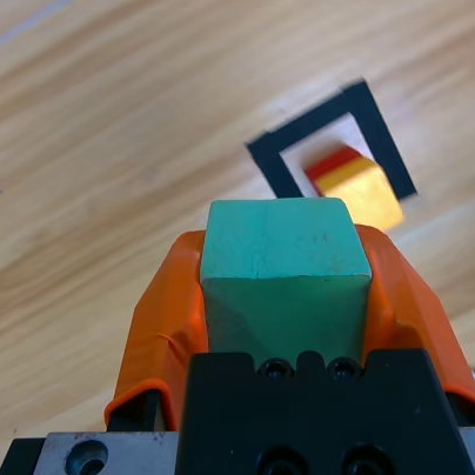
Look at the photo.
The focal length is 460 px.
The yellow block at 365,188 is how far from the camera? I'd say 28.7 cm.
